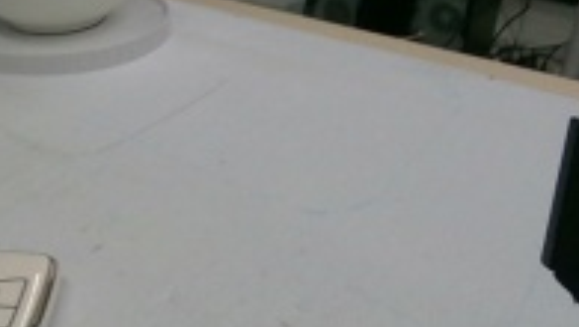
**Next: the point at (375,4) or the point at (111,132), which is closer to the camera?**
point at (111,132)

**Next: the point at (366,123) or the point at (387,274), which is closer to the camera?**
point at (387,274)

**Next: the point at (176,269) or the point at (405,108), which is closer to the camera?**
point at (176,269)

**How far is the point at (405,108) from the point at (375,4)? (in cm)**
140.3

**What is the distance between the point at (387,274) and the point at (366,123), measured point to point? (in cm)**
12.6

